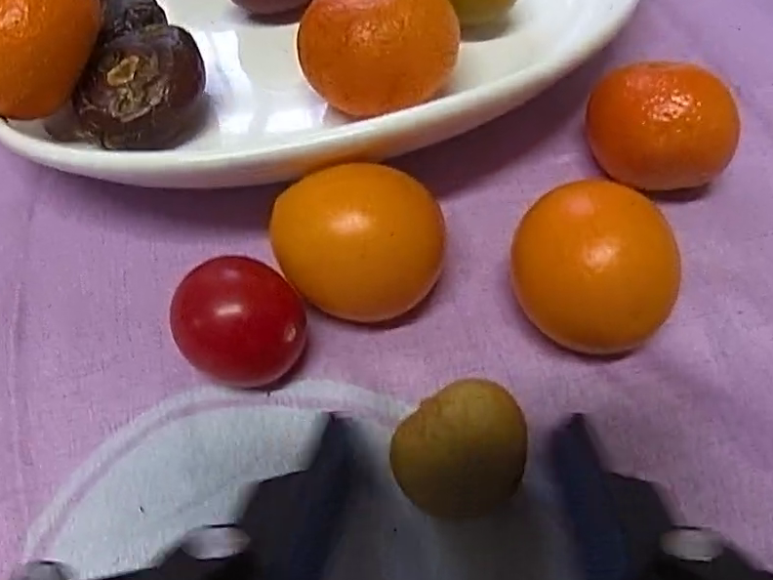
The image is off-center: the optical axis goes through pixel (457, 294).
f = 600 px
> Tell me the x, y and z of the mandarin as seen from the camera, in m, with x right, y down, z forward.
(0.053, -0.041, 0.142)
